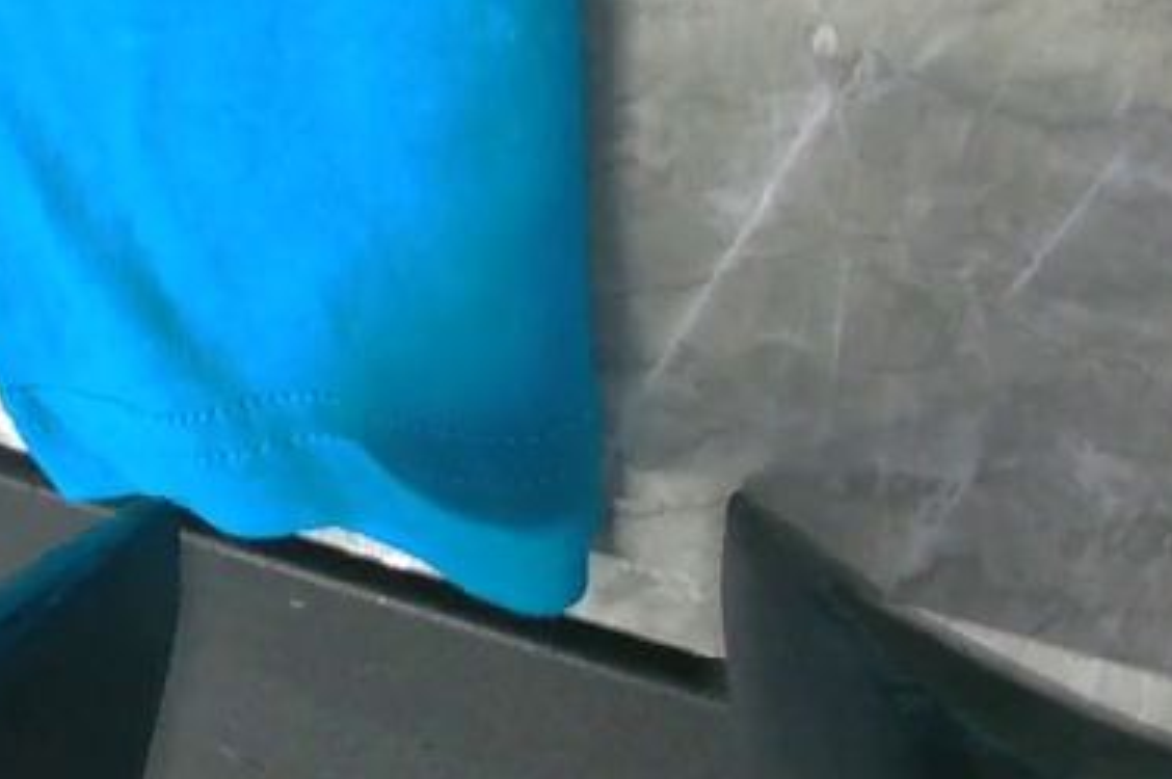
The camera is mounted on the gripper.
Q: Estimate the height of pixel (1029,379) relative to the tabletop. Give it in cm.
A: 0.0 centimetres
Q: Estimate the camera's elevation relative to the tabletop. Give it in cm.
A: 10.2 centimetres
